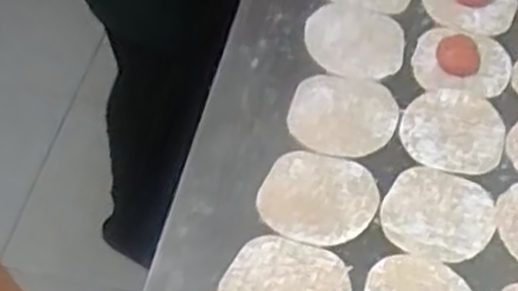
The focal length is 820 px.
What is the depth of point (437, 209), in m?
0.622
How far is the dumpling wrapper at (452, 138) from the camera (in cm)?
67.2
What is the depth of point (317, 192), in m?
0.620
